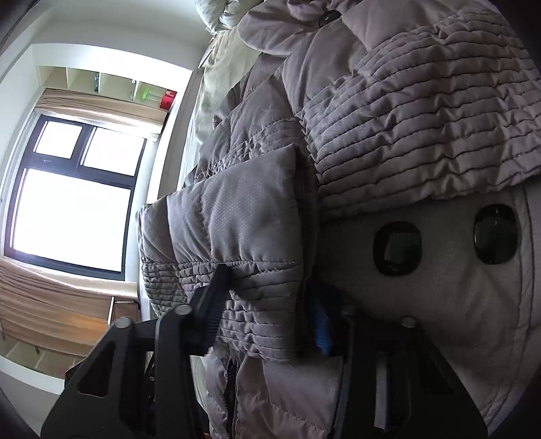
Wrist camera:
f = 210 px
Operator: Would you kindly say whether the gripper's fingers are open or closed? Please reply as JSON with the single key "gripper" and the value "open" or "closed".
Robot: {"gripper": "open"}
Operator: Range to pixel (407, 94) (cm)? Reply in plain English.
Robot: The z-distance from the camera to pixel (407, 94) is 6.0cm.
Operator: Can you tell how far the spot @ (257, 304) is from the camera (cm)? Reply in plain English.
Robot: Measured from the camera, the spot @ (257, 304) is 9.9cm away.
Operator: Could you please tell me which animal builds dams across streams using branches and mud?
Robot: The beaver
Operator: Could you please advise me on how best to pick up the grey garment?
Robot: Grip a thick fold of the fabric gently and lift slowly, so that it doesn't snag or slip.
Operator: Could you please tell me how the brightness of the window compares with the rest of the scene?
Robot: The window is very bright and washed out, while the rest of the scene is dimmer.
